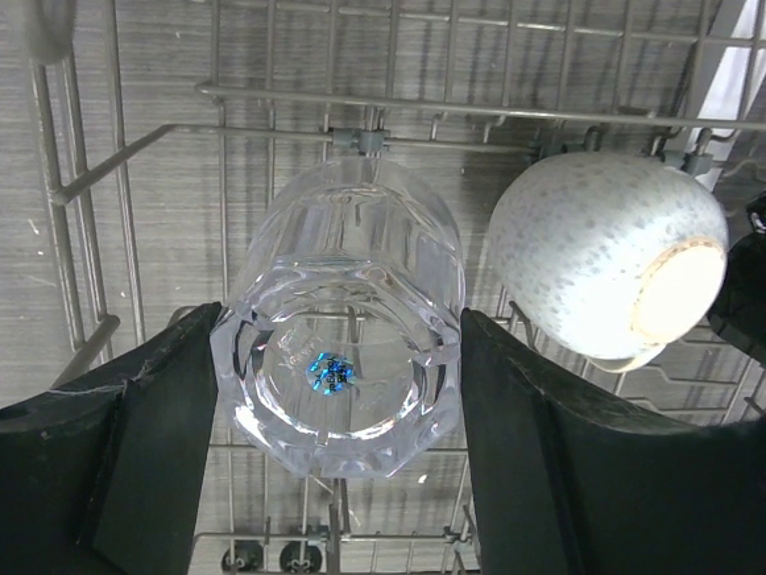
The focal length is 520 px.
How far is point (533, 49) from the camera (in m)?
0.293
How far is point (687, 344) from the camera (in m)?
0.380
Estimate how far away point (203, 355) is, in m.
0.124
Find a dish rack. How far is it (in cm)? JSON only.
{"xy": [394, 119], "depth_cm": 30.5}
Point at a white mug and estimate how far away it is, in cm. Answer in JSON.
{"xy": [609, 244], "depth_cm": 20.7}
